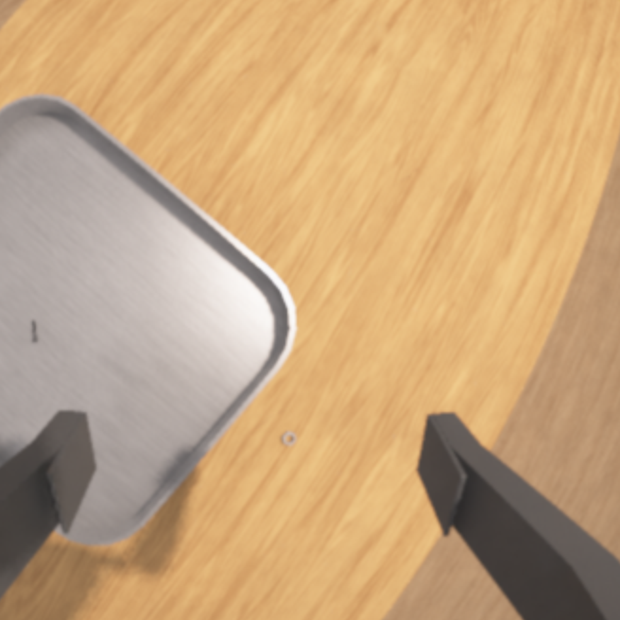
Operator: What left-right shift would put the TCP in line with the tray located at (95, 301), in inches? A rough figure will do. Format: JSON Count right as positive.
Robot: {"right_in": -5}
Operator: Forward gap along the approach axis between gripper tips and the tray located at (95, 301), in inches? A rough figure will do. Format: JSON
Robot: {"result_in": 9}
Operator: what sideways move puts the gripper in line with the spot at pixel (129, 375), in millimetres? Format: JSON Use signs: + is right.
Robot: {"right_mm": -96}
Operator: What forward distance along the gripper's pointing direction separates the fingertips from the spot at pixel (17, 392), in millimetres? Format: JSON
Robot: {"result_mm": 184}
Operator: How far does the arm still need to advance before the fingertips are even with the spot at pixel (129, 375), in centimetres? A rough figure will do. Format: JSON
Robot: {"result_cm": 20}
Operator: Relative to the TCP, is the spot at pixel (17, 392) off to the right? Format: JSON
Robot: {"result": false}
